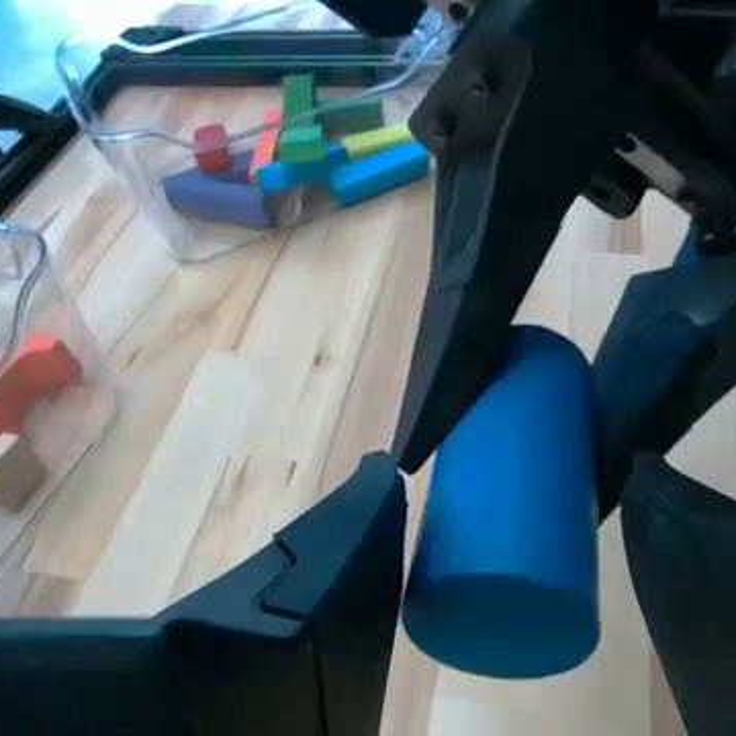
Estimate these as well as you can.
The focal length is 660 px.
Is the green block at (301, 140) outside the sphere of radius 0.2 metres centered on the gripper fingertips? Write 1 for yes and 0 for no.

1

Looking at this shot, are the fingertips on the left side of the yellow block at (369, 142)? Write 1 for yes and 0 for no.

0

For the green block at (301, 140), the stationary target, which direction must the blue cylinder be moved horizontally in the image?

left

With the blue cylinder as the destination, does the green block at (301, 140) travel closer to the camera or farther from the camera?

closer

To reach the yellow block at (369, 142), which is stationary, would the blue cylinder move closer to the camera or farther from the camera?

farther

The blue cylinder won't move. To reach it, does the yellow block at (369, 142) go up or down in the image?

down

